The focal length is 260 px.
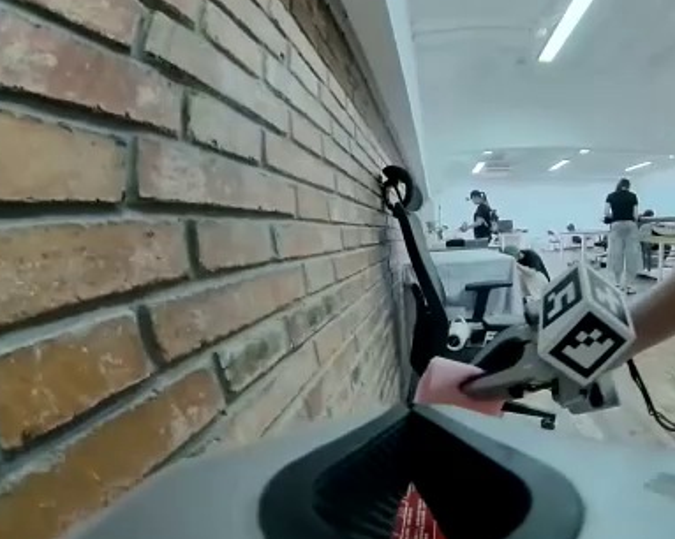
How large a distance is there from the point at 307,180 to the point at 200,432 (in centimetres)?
37.8

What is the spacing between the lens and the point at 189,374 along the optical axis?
206 millimetres

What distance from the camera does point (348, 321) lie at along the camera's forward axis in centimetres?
56.6

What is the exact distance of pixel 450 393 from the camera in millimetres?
283

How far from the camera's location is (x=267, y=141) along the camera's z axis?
334 mm

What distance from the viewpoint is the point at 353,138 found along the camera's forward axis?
0.719 meters

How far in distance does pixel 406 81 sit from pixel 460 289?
104.3cm

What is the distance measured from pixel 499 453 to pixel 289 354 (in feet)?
1.037

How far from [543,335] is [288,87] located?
1.572 feet

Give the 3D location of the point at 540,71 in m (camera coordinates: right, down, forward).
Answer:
(2.685, -2.917, 2.541)

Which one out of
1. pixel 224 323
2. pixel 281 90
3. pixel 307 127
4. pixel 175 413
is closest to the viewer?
pixel 175 413

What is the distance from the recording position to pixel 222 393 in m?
0.234

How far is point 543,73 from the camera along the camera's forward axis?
2.534 metres

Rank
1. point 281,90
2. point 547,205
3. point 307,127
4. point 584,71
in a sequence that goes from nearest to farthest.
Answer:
point 281,90 → point 307,127 → point 584,71 → point 547,205

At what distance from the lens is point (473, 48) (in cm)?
252.5

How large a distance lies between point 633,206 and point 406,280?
131.62 inches

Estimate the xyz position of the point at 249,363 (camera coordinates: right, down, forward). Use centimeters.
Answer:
(-9.6, 9.9, 27.6)

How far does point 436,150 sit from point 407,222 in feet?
12.395

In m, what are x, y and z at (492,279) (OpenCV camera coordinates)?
(0.825, 0.049, 1.256)

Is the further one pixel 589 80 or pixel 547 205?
pixel 547 205

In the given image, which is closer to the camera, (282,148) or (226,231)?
(226,231)

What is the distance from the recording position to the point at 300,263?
15.89 inches

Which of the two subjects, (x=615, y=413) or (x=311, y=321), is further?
(x=615, y=413)
